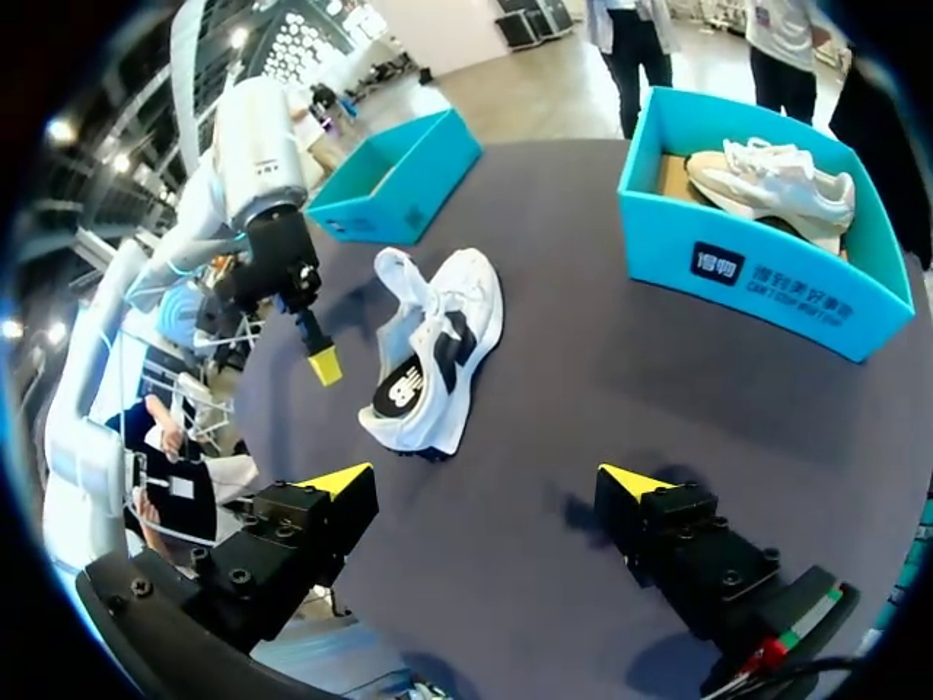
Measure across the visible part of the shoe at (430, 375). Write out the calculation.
True size ≈ 23.6 cm
Edge pixels: (422, 453), (442, 264)
Size in the image = √((442 − 422)² + (453 − 264)²) = 190 px
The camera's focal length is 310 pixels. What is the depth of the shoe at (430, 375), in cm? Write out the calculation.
Depth = focal length × true size / size in the image = 310 × 23.6 / 190 = 38.5 cm
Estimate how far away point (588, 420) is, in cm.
32.0
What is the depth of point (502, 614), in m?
0.27
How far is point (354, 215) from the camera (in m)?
0.54
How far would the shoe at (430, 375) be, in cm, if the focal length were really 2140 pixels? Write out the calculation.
Depth = focal length × true size / size in the image = 2140 × 23.6 / 190 = 265.8 cm
